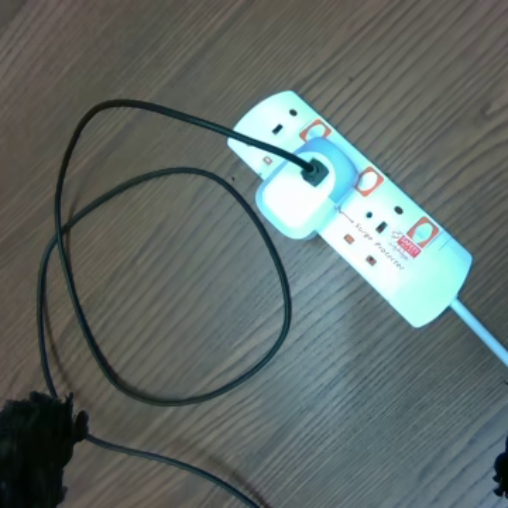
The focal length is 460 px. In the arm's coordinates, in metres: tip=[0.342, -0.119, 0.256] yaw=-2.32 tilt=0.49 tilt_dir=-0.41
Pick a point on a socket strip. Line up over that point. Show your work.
Socket strip: pixel (391, 242)
Spot straight below the gripper: (356, 307)
Gap right in the image ≈ 0.026 m
Gap up in the image ≈ 0.050 m
Image right, in the arm's axes = (cos(yaw), sin(yaw)) = (cos(-2.32), sin(-2.32)) = (-0.681, -0.732)
Image up, in the arm's axes = (-sin(yaw), cos(yaw)) = (0.732, -0.681)
Move = gap right × image right + gap up × image up = 0.026 × (-0.681, -0.732) + 0.050 × (0.732, -0.681) = (0.019, -0.053) m
New position = tip + move = (0.342, -0.119) + (0.019, -0.053) = (0.361, -0.172) m
Length of the move = √(0.019² + (-0.053)²) = 0.056 m
Already lined up (within 0.02 m)? 0.056 ≥ 0.02, so no
